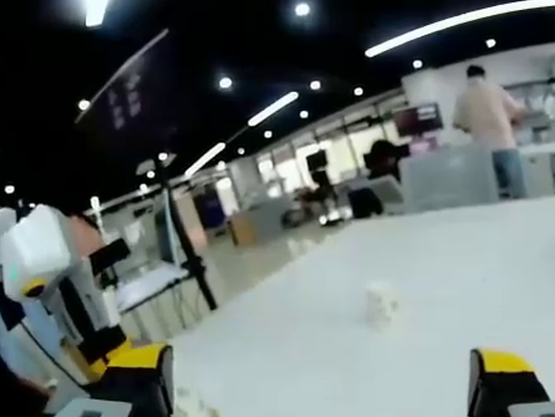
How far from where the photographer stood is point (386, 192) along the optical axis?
7.086 feet

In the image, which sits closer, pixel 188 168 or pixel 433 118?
pixel 433 118

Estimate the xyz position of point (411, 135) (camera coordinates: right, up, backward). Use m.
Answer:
(1.510, 0.891, -2.706)

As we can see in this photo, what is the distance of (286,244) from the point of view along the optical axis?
190.19 inches

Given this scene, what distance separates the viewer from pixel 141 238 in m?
5.428

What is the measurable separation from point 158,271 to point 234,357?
542 mm

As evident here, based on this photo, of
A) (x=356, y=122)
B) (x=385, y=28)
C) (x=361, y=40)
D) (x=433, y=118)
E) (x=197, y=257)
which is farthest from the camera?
(x=356, y=122)

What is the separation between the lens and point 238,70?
3.315 m

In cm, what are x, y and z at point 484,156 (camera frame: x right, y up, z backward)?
(82.1, 24.0, -81.6)

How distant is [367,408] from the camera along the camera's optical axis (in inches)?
9.56

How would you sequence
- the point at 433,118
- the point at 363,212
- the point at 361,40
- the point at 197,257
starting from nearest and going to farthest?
the point at 197,257 → the point at 433,118 → the point at 361,40 → the point at 363,212

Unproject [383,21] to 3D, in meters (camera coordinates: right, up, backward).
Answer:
(1.278, 2.571, -2.692)

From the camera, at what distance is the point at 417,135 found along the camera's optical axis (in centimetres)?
268.2

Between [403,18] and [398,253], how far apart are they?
3.538m

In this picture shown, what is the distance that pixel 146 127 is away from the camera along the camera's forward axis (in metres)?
0.693

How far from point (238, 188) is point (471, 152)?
4.955m

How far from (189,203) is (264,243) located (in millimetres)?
1803

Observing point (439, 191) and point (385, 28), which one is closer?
point (439, 191)

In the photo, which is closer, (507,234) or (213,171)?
(507,234)

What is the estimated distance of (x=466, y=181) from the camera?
2.924 ft

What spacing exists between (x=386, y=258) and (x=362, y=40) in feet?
12.184

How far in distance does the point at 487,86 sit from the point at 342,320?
7.879ft

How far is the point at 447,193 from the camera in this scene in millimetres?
963
